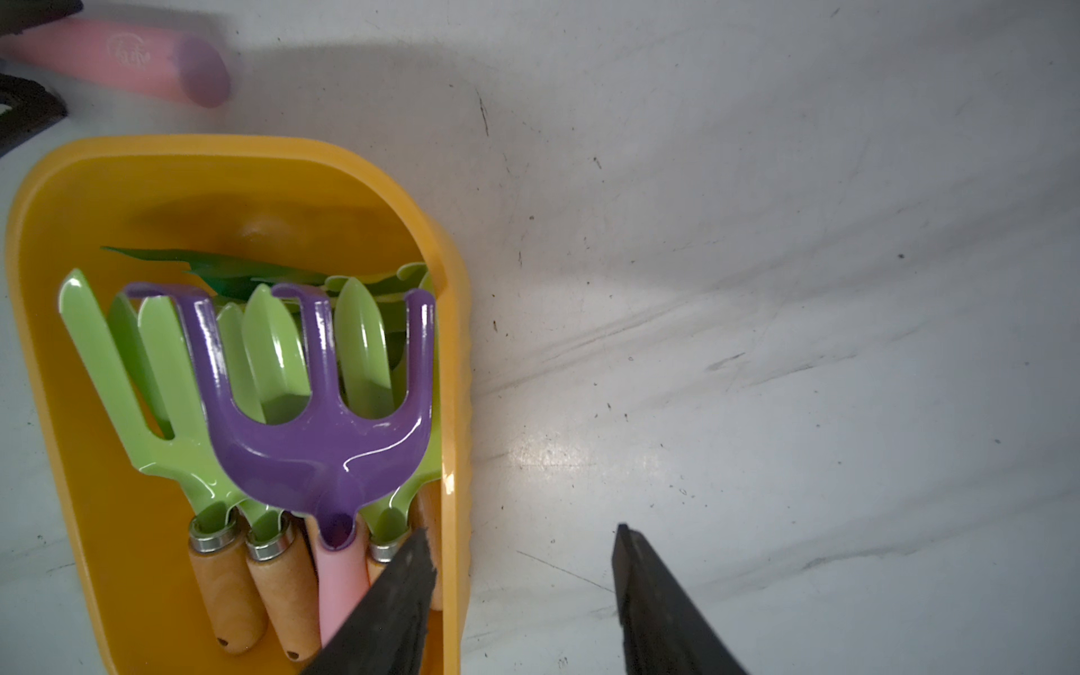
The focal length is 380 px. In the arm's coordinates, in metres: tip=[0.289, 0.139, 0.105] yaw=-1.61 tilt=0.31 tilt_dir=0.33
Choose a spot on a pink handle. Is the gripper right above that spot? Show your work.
Pink handle: pixel (343, 566)
Where the gripper would land: (552, 413)
Offset right in the picture ≈ -0.078 m
Offset up in the picture ≈ -0.042 m
Picture right, in the arm's axes = (cos(yaw), sin(yaw)) = (cos(-1.61), sin(-1.61)) = (-0.039, -0.999)
Picture up, in the arm's axes = (-sin(yaw), cos(yaw)) = (0.999, -0.039)
Move = offset right × picture right + offset up × picture up = -0.078 × (-0.039, -0.999) + (-0.042) × (0.999, -0.039) = (-0.039, 0.080) m
Goal = tip + move = (0.289, 0.139) + (-0.039, 0.080) = (0.250, 0.219) m
Length of the move = √((-0.039)² + 0.080²) = 0.089 m
Lined up (within 0.02 m)? 0.089 ≥ 0.02, so no
